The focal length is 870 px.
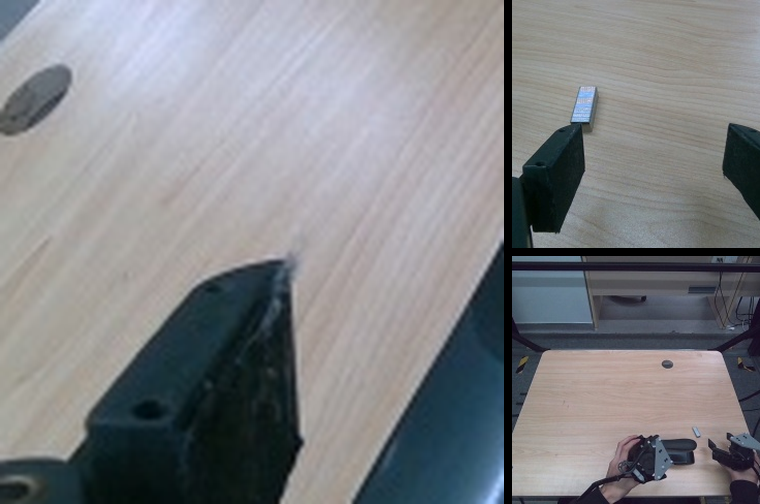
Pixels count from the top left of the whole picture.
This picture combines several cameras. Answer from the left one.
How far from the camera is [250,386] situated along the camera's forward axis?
89mm

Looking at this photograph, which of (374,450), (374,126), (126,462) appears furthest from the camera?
(374,126)

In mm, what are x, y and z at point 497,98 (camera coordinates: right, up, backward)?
(89, 56, -307)

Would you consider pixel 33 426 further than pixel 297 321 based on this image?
Yes

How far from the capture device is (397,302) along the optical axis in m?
0.281

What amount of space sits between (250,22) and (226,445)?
0.372 meters

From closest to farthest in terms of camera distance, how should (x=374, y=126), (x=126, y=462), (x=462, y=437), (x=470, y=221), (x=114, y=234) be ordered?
(x=126, y=462) < (x=462, y=437) < (x=470, y=221) < (x=374, y=126) < (x=114, y=234)

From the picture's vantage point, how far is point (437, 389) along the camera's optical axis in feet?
0.475

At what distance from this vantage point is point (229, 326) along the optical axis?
9.0 centimetres

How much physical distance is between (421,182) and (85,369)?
0.147 m

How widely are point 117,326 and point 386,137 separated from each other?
127 mm

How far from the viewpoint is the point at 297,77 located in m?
0.383

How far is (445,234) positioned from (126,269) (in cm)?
14.4

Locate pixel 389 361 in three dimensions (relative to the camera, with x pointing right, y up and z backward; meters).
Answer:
(0.043, -0.034, -0.270)

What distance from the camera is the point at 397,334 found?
274 mm

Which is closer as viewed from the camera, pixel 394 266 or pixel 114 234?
pixel 394 266

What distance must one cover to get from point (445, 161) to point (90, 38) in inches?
10.78

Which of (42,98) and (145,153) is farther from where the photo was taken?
(42,98)

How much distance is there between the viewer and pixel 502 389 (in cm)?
13.7

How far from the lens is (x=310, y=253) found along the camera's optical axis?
0.317 metres

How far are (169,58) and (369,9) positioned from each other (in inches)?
4.56

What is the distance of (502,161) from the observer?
0.288 metres

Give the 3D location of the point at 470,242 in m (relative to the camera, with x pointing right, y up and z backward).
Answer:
(0.071, 0.003, -0.278)
